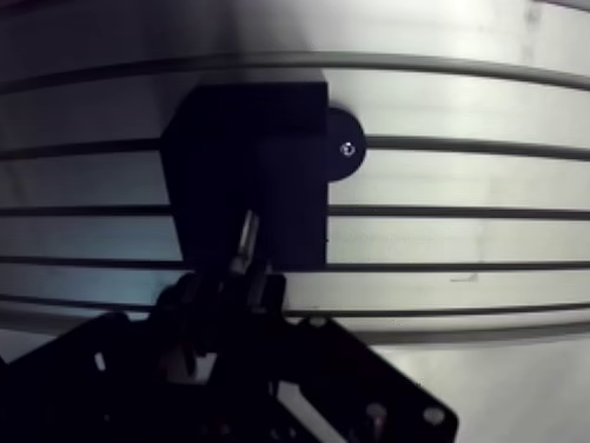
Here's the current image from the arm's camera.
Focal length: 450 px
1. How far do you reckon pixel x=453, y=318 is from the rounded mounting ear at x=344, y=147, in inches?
7.5 inches
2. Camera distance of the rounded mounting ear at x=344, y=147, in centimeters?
25.2 centimeters
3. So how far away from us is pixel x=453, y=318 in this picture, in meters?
0.353 meters
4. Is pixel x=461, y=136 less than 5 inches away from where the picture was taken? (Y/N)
N
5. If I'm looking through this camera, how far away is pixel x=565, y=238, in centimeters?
29.5 centimeters
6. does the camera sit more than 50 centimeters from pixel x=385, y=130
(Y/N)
N
